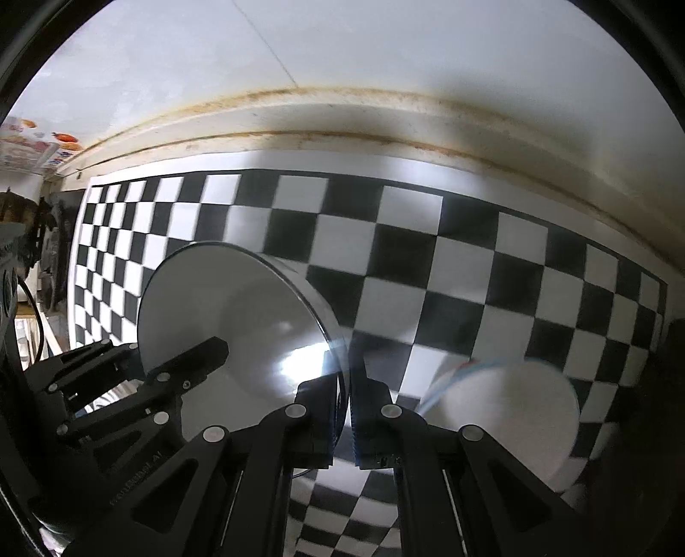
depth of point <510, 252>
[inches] Approximately 6.5 inches
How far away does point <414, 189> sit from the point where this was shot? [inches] Approximately 7.1 inches
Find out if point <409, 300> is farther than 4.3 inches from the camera Yes
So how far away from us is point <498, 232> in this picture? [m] Approximately 0.166 meters
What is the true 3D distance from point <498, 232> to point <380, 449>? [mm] Approximately 170 millimeters
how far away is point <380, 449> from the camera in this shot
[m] Approximately 0.066 meters
